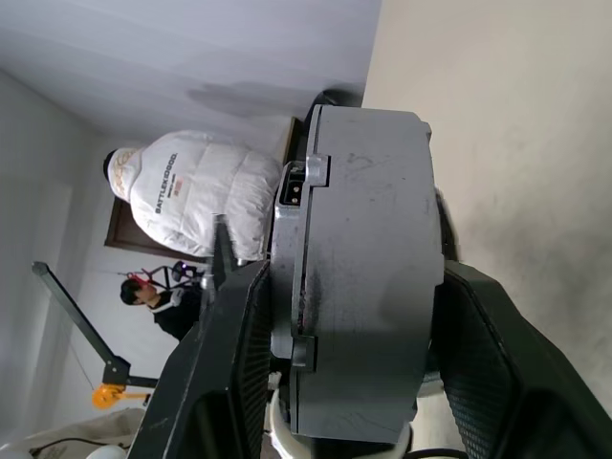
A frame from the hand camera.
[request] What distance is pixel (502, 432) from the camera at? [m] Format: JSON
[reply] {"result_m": 0.063}
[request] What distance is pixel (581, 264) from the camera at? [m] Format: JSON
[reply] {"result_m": 0.224}
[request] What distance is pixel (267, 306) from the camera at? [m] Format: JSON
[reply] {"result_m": 0.084}
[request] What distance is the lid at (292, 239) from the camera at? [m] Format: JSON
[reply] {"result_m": 0.088}
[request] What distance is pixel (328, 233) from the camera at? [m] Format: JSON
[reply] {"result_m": 0.080}
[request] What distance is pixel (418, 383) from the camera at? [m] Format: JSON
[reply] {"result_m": 0.081}
